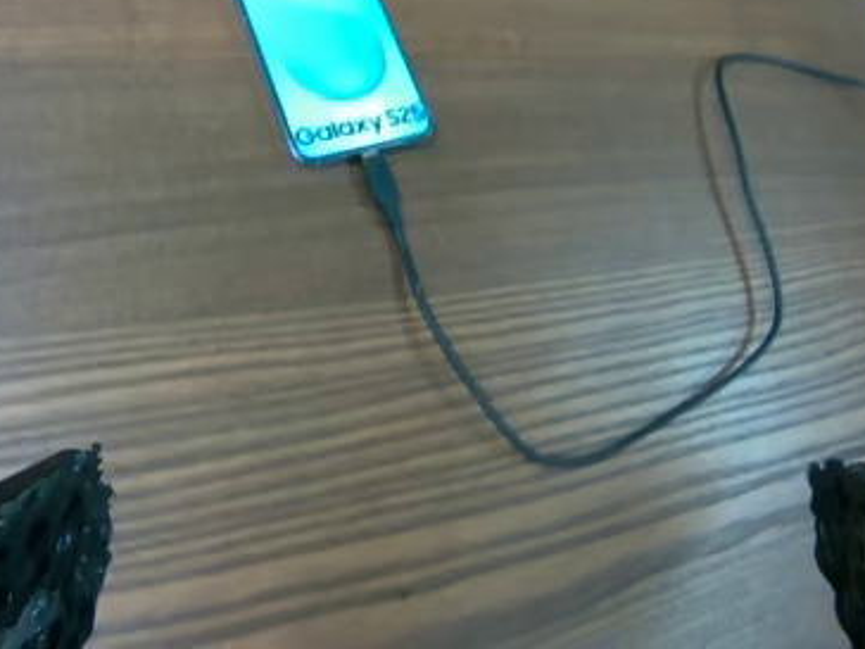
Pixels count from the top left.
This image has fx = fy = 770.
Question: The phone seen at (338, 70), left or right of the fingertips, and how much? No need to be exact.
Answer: 7 centimetres to the left

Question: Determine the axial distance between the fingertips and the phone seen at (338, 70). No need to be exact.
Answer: About 29 centimetres

